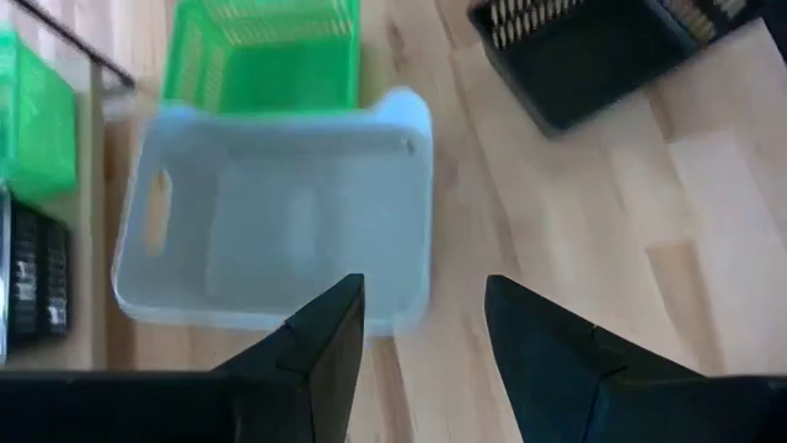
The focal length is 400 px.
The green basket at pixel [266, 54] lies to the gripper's left.
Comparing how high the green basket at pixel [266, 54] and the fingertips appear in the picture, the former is higher.
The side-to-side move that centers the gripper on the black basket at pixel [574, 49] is 127 millimeters to the right.
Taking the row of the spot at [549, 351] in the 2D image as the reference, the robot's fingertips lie above it.
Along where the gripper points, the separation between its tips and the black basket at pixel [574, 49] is 237 millimeters.
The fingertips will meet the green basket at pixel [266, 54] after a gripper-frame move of 127 millimeters to the left, 77 millimeters up and 285 millimeters forward.
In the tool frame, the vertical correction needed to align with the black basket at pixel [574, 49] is 78 millimeters up.
